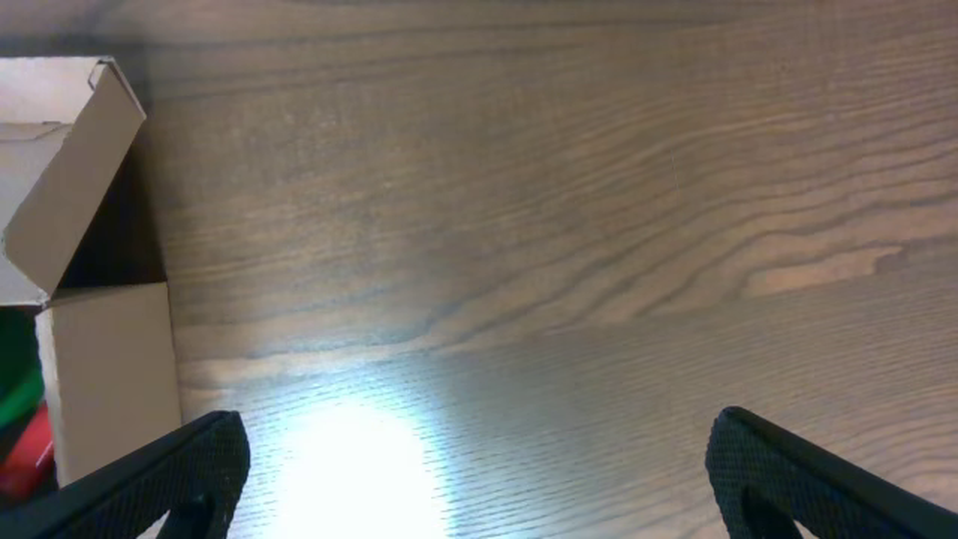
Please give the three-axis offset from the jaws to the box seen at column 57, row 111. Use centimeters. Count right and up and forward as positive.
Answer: [-26, 4, 24]
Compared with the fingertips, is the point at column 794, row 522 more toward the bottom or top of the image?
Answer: bottom
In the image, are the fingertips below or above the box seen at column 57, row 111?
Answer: below
